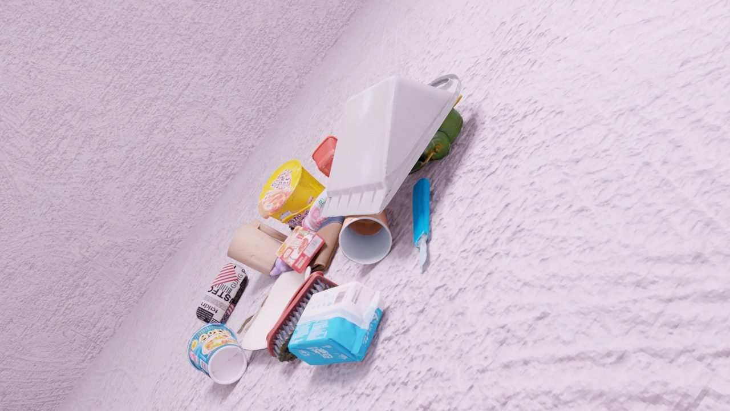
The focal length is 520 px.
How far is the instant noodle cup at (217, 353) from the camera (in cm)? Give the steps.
Edge pixels: (220, 323), (220, 384)
Real span ≈ 11.3 cm
Span in pixels = 384 - 323 = 61 px
Depth = focal length × real span / span in pixels = 520 × 11.3 / 61 = 96.3 cm
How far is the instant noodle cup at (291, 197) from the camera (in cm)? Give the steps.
Edge pixels: (299, 162), (262, 217)
Real span ≈ 14.5 cm
Span in pixels = √((299 - 262)² + (217 - 162)²) = 66 px
Depth = focal length × real span / span in pixels = 520 × 14.5 / 66 = 114.2 cm
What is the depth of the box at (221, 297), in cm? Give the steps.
Edge pixels: (240, 266), (206, 323)
Real span ≈ 16.2 cm
Span in pixels = √((240 - 206)² + (323 - 266)²) = 66 px
Depth = focal length × real span / span in pixels = 520 × 16.2 / 66 = 127.6 cm
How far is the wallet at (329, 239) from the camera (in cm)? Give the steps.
Edge pixels: (332, 217), (320, 271)
Real span ≈ 10.4 cm
Span in pixels = √((332 - 320)² + (271 - 217)²) = 55 px
Depth = focal length × real span / span in pixels = 520 × 10.4 / 55 = 98.3 cm
